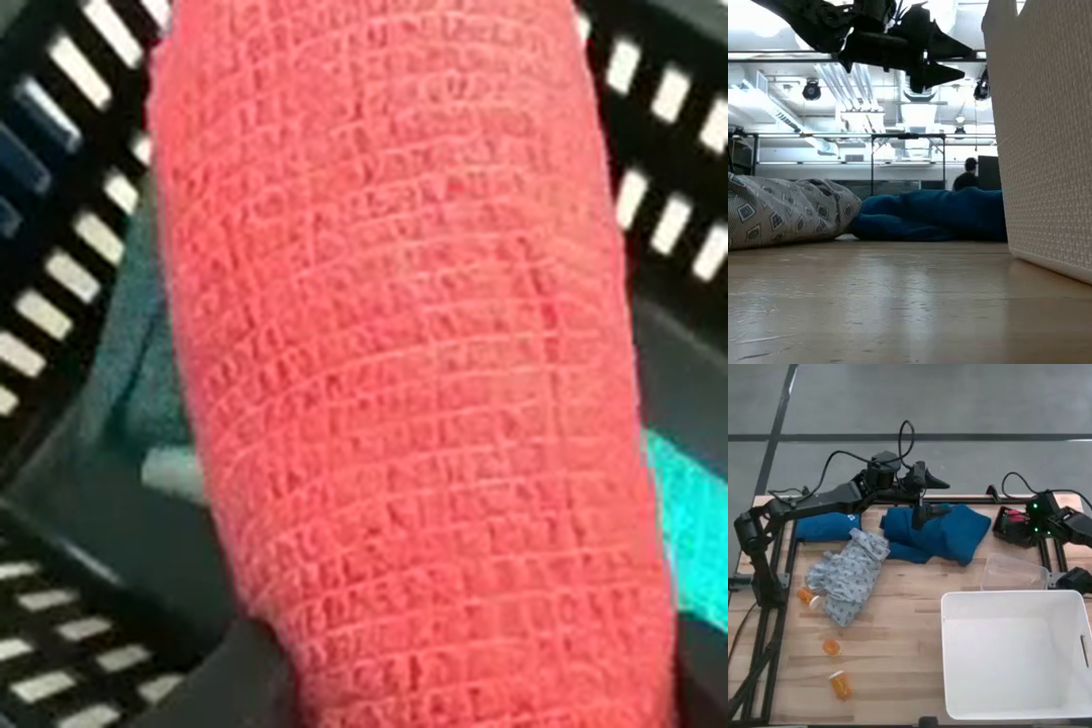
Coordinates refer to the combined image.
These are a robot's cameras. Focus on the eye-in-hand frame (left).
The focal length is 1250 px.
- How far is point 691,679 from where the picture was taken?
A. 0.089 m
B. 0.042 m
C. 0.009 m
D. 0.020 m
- A
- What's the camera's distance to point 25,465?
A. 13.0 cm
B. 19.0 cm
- B
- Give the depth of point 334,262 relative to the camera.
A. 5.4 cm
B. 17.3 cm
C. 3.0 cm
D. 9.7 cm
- D
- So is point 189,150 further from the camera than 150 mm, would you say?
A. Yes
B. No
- B
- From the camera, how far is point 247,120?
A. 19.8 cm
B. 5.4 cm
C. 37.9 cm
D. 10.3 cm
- D
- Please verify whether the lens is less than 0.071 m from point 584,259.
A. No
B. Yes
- A
